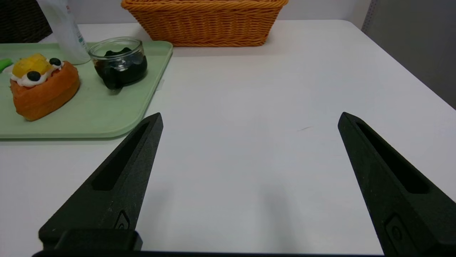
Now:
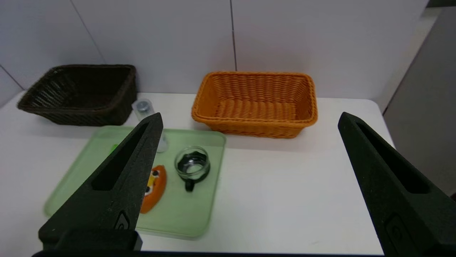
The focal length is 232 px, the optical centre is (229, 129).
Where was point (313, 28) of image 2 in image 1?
out of view
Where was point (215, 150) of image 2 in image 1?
[157, 59]
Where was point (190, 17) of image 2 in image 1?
out of view
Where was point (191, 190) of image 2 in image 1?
[116, 93]
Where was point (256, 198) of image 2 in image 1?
[213, 95]
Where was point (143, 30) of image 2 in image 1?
out of view
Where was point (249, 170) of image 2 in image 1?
[203, 72]
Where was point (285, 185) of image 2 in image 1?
[254, 82]
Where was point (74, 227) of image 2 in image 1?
on the gripper
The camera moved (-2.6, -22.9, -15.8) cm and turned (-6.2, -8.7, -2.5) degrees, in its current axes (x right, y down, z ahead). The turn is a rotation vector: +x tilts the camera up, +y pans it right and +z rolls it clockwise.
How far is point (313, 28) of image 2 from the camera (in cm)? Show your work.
Same point in image 1: out of view, so can't triangulate
Estimated depth ≈ 52.8 cm
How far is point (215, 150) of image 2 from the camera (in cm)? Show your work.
Same point in image 1: (157, 59)
Lens distortion: small
Without the rotation = (157, 59) rotated by (6.2, 8.7, 2.5) degrees = (196, 31)
Disparity in y = 31 - 150 = -119 px
Pixels from centre = 31 - 129 = -98 px
Depth = (focal length · move down - pixels from centre · move ahead) / disparity = (232 · (-22.9) - (-98) · (-15.8)) / (-119) = (-5312.8 - 1548.4) / (-119) = -6861.2 / (-119) = 57.7 cm
